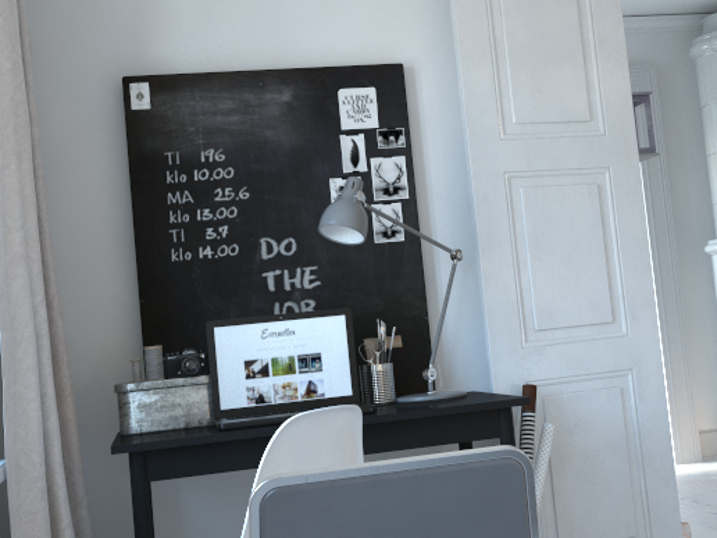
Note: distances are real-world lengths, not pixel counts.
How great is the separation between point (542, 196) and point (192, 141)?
1205mm

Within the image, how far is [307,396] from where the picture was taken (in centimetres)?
381

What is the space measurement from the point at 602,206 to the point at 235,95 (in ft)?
4.38

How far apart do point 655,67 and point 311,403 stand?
184 inches

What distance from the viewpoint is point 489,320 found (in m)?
4.13

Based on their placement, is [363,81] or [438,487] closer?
[438,487]

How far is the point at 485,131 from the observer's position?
13.7 ft

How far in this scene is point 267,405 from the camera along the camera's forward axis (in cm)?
379

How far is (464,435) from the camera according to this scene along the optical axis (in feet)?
11.6

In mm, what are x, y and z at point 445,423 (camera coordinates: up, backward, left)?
(-439, -3528, -249)

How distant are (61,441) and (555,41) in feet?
6.95

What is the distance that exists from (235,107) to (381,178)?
55 cm

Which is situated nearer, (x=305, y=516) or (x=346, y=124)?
(x=305, y=516)

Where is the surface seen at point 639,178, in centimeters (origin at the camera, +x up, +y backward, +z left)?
(32, -436, -101)

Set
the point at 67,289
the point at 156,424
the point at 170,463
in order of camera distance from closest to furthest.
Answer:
the point at 170,463
the point at 156,424
the point at 67,289

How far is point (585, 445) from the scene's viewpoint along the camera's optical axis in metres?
4.21

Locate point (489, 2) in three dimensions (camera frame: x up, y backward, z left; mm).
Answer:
(929, -4234, -457)

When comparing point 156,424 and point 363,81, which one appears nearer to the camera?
point 156,424

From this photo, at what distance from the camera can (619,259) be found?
4.31 meters

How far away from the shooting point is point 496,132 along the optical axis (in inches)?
165

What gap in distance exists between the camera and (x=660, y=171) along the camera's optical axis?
25.0ft

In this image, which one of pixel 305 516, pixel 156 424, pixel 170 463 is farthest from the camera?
pixel 156 424

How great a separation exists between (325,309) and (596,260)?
96 cm
